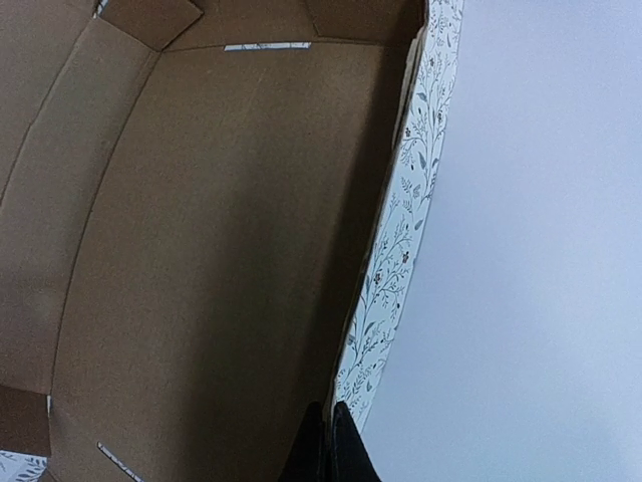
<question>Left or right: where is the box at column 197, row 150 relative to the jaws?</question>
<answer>Left for the box at column 197, row 150.</answer>
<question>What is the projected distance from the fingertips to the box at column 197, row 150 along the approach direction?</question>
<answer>11.5 cm more.</answer>
